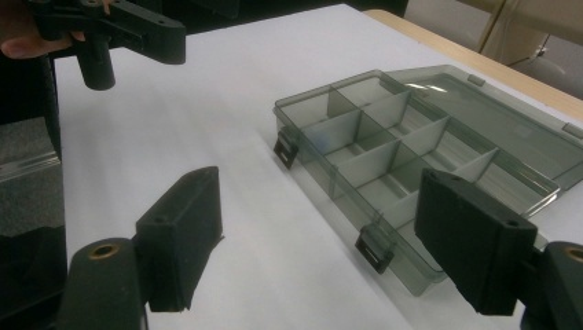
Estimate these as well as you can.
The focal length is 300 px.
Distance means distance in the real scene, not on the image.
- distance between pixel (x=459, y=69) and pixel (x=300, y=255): 0.333 m.
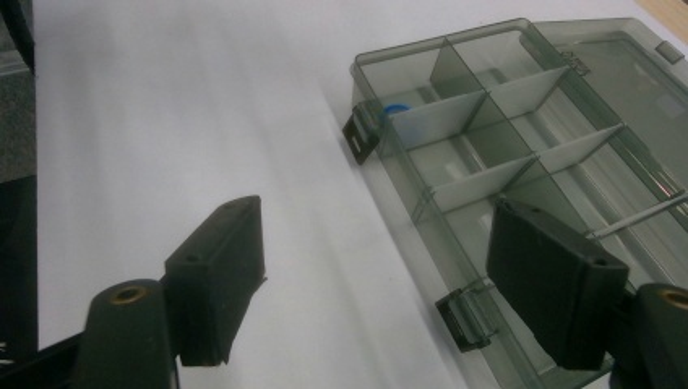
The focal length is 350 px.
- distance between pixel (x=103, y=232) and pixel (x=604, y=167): 0.301 m.
